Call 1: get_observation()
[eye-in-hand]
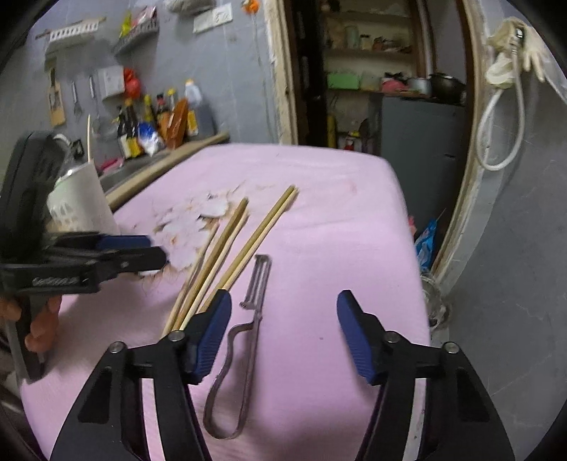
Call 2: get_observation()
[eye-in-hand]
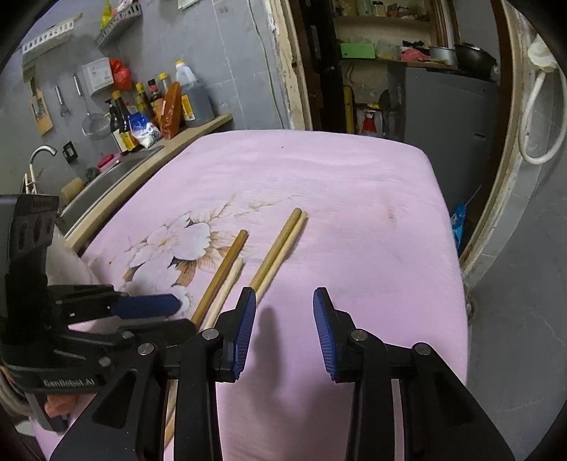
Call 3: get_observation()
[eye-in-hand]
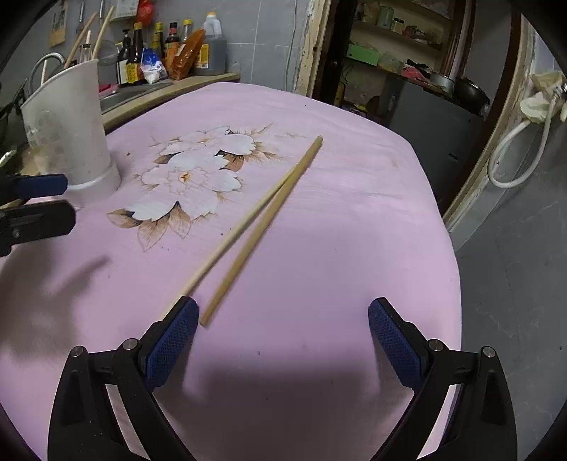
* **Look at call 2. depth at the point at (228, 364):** 7 cm.
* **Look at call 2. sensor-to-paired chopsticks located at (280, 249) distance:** 18 cm.
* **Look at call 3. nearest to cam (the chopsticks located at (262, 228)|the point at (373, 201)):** The chopsticks located at (262, 228).
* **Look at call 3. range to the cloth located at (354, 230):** 16 cm.
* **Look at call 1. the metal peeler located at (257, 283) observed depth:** 18 cm.
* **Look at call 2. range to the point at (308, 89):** 57 cm.
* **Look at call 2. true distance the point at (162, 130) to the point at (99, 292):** 67 cm.
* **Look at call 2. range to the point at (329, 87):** 109 cm.
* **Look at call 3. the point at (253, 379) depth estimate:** 9 cm.
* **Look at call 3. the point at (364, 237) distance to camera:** 15 cm.
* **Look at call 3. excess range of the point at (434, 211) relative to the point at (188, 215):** 4 cm.
